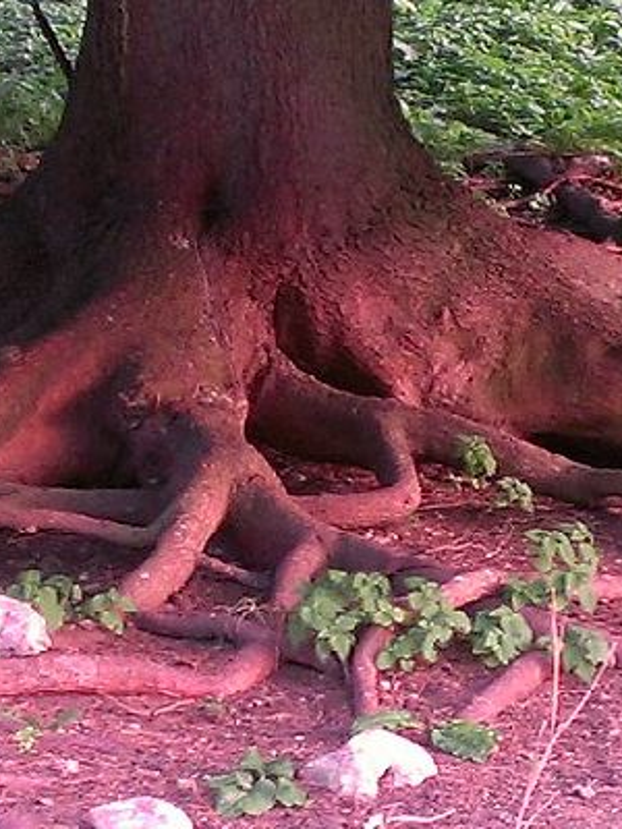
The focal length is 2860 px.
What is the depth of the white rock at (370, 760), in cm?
415.6
